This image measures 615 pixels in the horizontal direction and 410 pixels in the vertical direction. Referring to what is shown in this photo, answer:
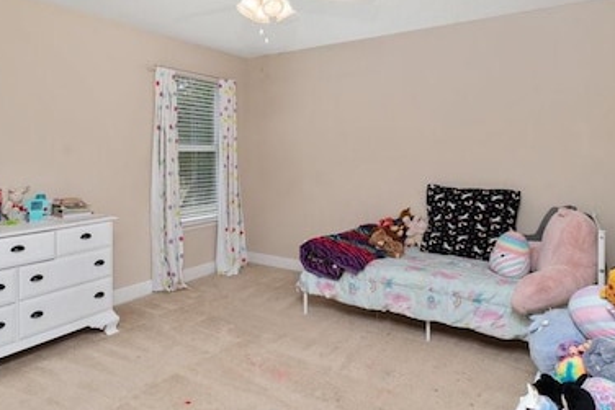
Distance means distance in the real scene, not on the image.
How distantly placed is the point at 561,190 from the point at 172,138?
3244 mm

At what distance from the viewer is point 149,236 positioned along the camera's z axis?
400cm

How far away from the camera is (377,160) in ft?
13.9

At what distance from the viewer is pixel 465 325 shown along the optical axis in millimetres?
3018

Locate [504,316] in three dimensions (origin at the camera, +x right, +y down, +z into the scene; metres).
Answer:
(1.20, 0.66, 2.87)

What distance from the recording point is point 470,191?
12.2 feet

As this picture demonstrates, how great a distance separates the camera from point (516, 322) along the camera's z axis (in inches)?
112

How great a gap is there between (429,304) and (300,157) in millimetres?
2171

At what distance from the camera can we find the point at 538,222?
3.55 m

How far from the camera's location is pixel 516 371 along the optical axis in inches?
109

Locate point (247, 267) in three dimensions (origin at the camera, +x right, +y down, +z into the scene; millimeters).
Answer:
(-669, 658, 4971)

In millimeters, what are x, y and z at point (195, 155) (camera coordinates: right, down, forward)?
(-1167, -525, 4518)

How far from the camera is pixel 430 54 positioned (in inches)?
150

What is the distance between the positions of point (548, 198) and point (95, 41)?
376cm

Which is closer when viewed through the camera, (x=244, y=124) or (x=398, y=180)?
(x=398, y=180)

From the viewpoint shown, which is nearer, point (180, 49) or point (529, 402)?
point (529, 402)

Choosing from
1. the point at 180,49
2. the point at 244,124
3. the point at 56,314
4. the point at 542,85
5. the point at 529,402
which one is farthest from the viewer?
the point at 244,124

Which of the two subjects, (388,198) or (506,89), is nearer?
(506,89)

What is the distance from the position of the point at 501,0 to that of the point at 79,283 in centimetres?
355

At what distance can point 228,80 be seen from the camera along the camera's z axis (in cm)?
458

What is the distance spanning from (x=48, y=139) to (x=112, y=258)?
100 centimetres

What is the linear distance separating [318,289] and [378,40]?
92.3 inches

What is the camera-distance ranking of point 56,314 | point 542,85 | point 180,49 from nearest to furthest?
point 56,314 → point 542,85 → point 180,49
